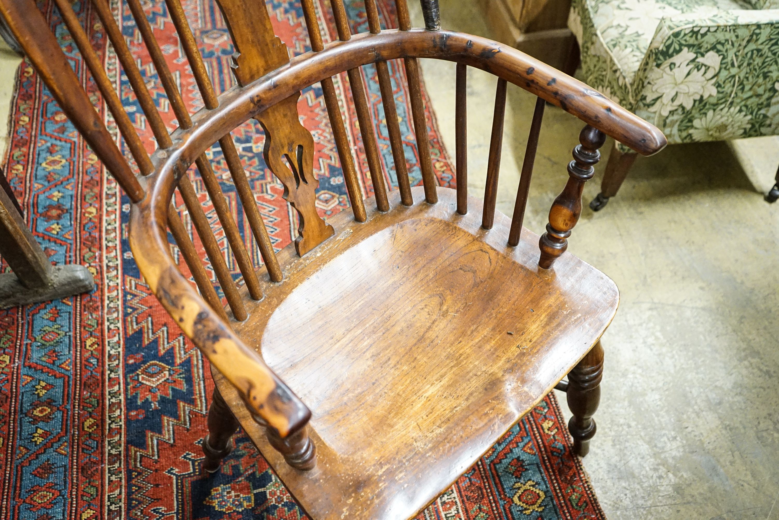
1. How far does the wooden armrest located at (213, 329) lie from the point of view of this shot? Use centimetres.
The depth is 89.6 cm.
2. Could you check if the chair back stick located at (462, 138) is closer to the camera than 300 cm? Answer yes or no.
yes
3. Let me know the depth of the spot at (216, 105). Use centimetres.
Its depth is about 107.3 cm.
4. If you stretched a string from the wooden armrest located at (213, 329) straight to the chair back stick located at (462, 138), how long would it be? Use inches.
Close to 18.8 in.
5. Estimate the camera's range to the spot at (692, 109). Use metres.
The spot at (692, 109) sits about 1.677 m away.
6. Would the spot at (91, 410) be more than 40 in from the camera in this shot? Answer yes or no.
yes
